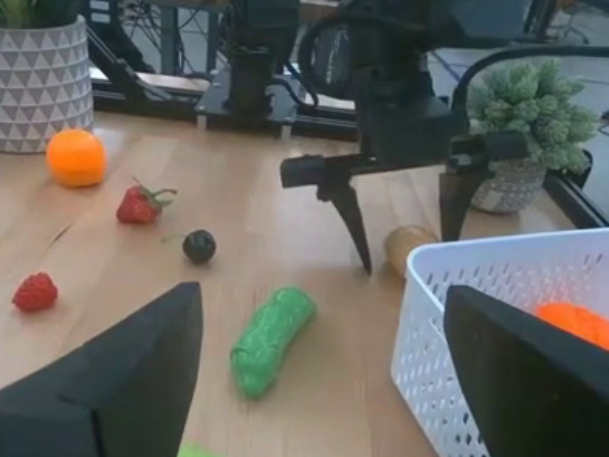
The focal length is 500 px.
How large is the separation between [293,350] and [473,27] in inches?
8.85

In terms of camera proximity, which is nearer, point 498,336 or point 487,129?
point 498,336

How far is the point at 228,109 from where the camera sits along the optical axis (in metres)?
0.632

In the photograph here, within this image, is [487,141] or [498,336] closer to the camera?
[498,336]

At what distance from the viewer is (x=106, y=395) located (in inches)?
2.38

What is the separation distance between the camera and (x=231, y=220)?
1.486ft

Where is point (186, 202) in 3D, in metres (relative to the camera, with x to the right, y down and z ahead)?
(-0.111, -0.025, 0.470)

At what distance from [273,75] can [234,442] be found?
47.8cm

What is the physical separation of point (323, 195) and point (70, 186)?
0.815ft

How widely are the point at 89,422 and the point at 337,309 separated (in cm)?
31.9

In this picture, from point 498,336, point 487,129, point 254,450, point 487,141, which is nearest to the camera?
point 498,336

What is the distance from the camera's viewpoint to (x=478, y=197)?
1.706 ft

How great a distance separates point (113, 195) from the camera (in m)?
0.462

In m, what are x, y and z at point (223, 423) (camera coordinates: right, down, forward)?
(-0.044, 0.107, 0.271)

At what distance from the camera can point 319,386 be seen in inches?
11.97

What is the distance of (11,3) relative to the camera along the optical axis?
457mm

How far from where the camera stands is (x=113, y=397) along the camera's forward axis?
6.2 centimetres

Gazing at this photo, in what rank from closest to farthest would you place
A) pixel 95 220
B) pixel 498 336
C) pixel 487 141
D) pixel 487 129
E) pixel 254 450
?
pixel 498 336 → pixel 254 450 → pixel 487 141 → pixel 95 220 → pixel 487 129

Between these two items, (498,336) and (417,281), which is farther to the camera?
(417,281)

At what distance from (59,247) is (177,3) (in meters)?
1.623

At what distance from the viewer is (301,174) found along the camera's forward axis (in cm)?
38.2

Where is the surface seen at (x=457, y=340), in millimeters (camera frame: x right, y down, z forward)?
(30, 22, 102)

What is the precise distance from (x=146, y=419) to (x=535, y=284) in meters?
0.318
